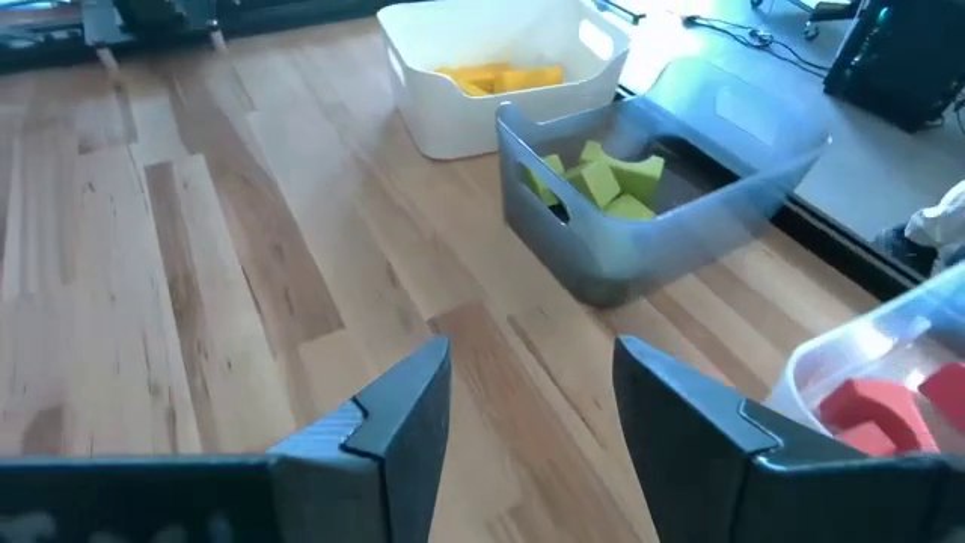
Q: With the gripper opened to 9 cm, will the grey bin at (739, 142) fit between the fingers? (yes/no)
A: no
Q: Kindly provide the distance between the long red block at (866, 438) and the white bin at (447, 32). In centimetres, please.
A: 44.5 cm
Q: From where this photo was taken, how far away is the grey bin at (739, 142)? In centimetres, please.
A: 37.9 cm
